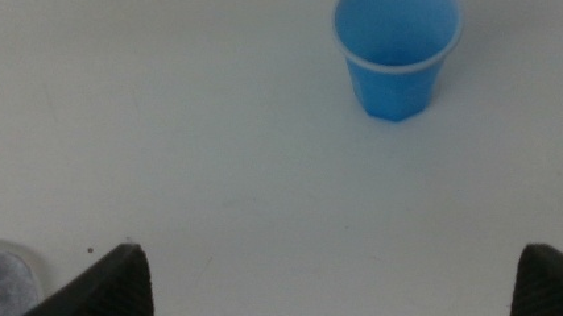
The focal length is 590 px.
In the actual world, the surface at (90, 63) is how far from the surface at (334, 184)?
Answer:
198 mm.
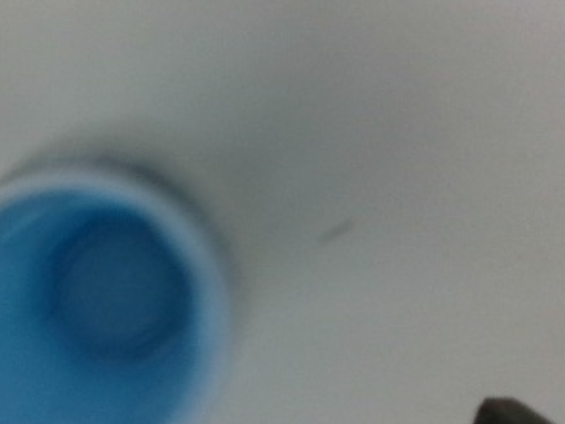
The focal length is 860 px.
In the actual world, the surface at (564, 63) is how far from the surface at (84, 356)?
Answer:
165 mm.
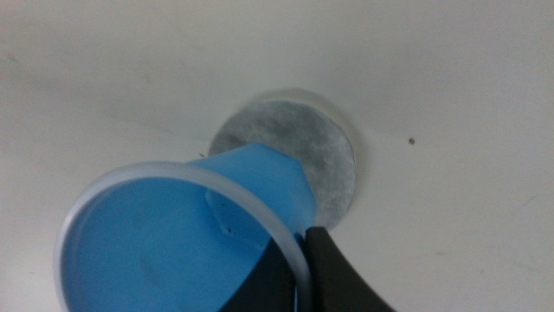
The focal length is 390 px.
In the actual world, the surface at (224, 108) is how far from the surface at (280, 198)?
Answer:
70 mm.
